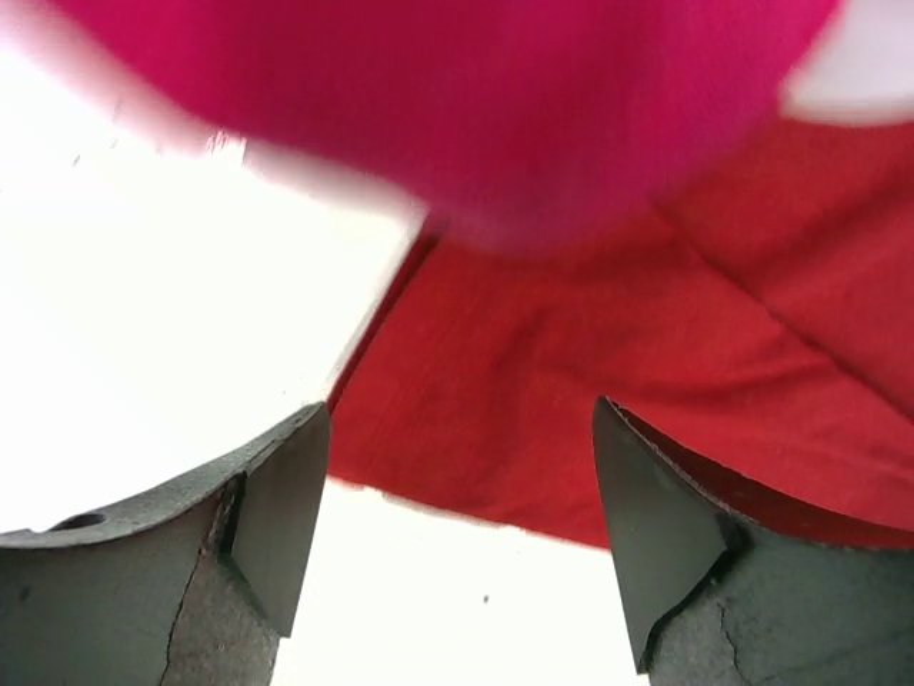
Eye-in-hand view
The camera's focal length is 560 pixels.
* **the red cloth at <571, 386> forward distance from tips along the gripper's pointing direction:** 5 centimeters
